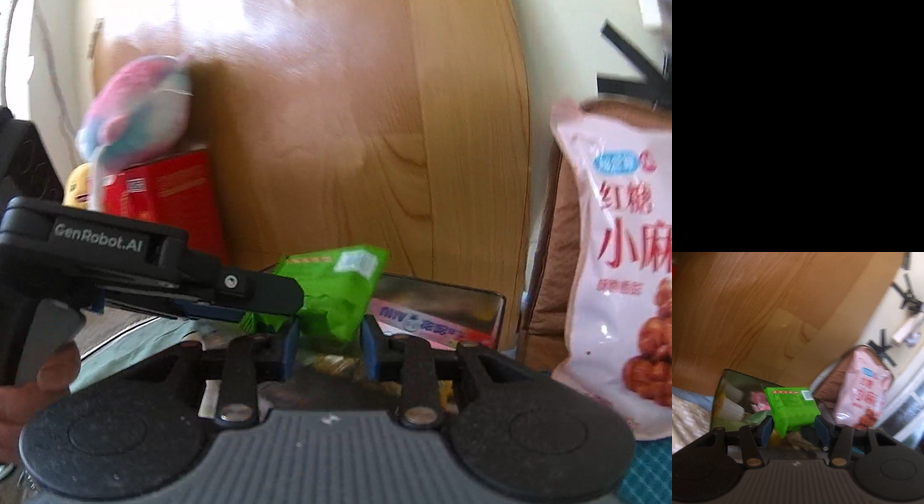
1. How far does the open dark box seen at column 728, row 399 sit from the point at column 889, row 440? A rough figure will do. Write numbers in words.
sixteen centimetres
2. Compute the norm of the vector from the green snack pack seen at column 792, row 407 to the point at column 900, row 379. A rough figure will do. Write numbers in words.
fifty-eight centimetres
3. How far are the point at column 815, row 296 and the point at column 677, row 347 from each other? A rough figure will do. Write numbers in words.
twenty-five centimetres
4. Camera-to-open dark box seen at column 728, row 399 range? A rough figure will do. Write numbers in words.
sixteen centimetres
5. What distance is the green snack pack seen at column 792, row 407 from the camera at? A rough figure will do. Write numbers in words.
fifteen centimetres
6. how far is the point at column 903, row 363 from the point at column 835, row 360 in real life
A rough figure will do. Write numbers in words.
thirty-eight centimetres
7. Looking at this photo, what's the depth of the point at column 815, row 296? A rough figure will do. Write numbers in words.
twenty centimetres
